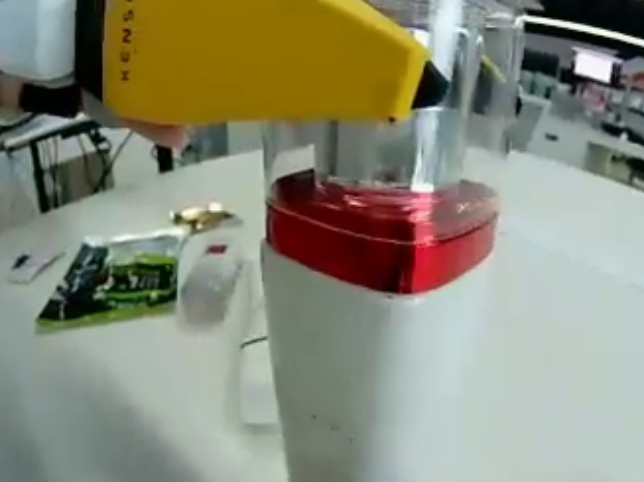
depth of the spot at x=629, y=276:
34 centimetres
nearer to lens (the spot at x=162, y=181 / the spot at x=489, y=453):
the spot at x=489, y=453
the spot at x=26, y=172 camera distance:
147 centimetres
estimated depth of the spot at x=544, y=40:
426 centimetres
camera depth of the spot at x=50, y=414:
18 centimetres
